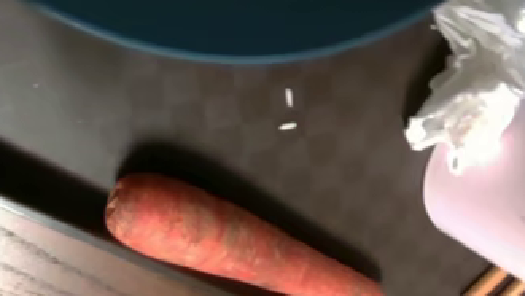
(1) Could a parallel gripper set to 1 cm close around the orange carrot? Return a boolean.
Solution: False
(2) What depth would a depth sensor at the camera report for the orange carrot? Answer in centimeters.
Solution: 17.2 cm
